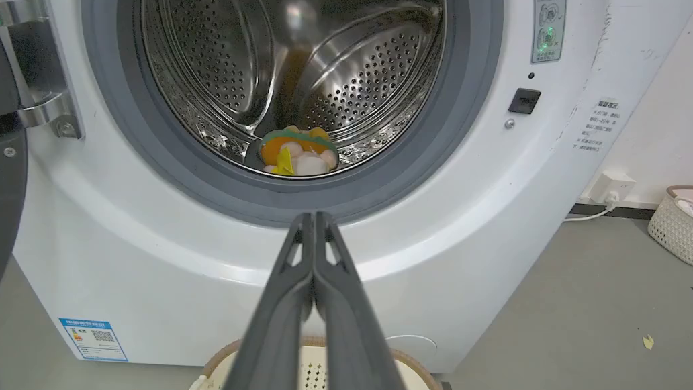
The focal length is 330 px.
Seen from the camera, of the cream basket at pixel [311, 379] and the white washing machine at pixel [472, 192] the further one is the cream basket.
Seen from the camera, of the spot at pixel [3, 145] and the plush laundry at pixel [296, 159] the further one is the plush laundry at pixel [296, 159].
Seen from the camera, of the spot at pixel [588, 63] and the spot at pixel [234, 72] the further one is the spot at pixel [234, 72].
